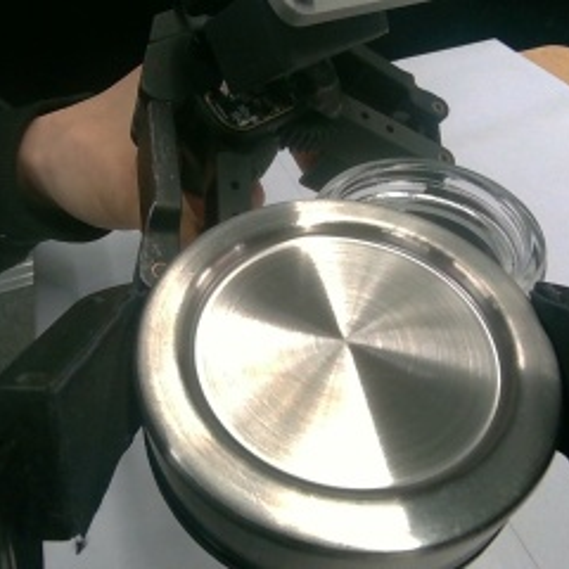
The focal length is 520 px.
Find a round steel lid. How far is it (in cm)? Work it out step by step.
Position in the image: (349, 371)
Opposite edges: (141, 384), (558, 384)
Span in pixels = 558 - 141 = 417 px
True span ≈ 6.4 cm
Depth = focal length · true span / span in pixels = 520 · 6.4 / 417 = 8.0 cm
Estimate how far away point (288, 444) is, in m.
0.072
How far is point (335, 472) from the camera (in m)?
0.069
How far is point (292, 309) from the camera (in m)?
0.086
